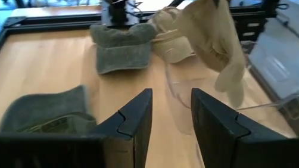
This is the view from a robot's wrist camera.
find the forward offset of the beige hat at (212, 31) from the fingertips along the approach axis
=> 230 millimetres
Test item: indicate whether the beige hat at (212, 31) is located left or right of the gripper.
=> right
